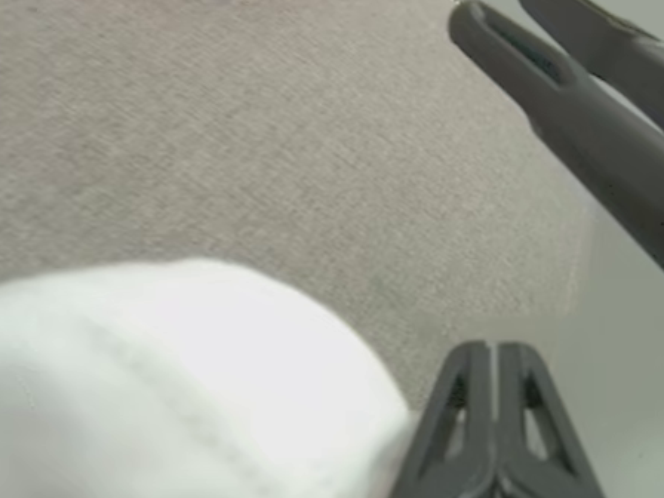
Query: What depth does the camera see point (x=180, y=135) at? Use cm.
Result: 29.2
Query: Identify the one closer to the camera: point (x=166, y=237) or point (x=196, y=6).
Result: point (x=166, y=237)
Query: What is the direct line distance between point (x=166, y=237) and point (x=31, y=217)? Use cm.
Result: 3.8
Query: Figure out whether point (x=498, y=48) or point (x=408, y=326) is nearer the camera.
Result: point (x=498, y=48)
